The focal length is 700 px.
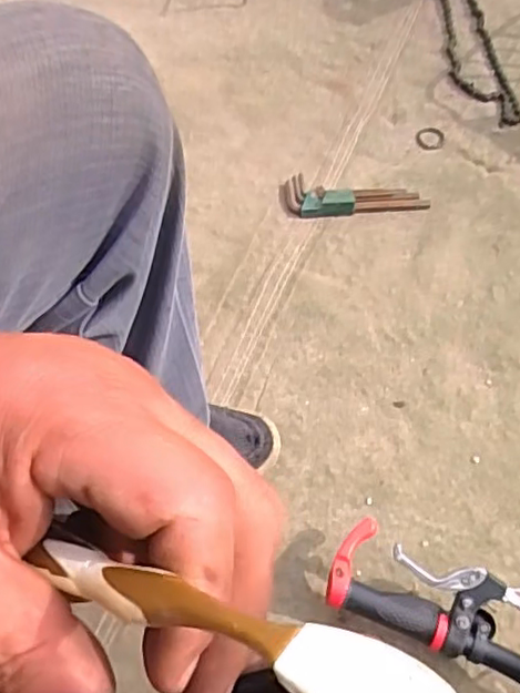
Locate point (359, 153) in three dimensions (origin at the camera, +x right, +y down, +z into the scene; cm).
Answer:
(12.9, -24.7, 90.0)

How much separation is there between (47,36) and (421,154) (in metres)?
0.64

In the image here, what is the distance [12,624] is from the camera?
0.16 metres

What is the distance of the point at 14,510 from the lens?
0.16 metres

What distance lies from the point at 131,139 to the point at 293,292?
46.5 centimetres

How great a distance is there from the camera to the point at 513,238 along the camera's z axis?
2.732 feet

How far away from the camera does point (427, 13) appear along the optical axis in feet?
3.19

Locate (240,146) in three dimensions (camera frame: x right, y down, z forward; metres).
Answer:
(-0.025, -0.255, 0.903)

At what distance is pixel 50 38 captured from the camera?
1.138ft

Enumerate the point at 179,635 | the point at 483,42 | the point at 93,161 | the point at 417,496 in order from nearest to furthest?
1. the point at 179,635
2. the point at 93,161
3. the point at 417,496
4. the point at 483,42

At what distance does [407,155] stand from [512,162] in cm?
13.1

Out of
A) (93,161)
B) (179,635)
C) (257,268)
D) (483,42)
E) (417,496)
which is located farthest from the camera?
(483,42)

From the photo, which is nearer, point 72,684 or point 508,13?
point 72,684

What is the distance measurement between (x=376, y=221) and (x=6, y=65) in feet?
1.90

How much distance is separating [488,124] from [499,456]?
43.8cm

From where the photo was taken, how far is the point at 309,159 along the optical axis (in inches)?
34.97

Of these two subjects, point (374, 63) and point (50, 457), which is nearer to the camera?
point (50, 457)

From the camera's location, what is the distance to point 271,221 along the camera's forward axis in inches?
34.05

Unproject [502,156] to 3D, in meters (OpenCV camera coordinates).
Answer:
(0.307, -0.238, 0.876)

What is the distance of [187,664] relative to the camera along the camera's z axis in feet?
0.50

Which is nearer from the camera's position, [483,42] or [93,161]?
[93,161]

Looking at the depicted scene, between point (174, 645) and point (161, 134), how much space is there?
11.74 inches

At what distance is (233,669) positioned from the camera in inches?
6.74
